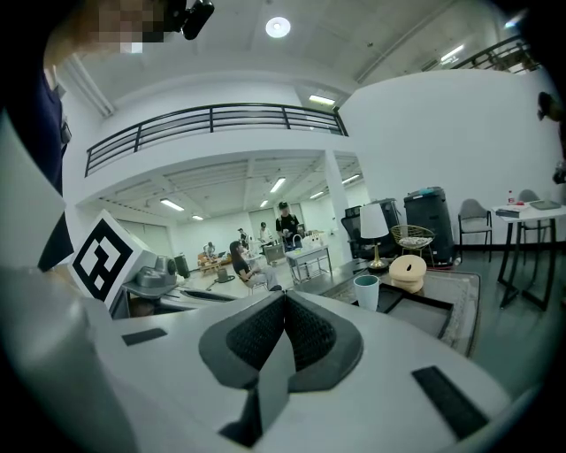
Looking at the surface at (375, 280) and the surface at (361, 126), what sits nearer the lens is the surface at (375, 280).
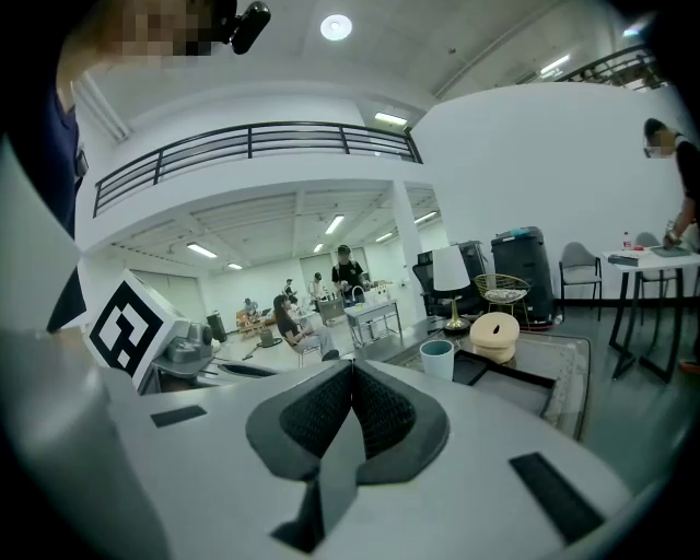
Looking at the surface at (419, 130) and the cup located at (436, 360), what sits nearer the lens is the cup located at (436, 360).
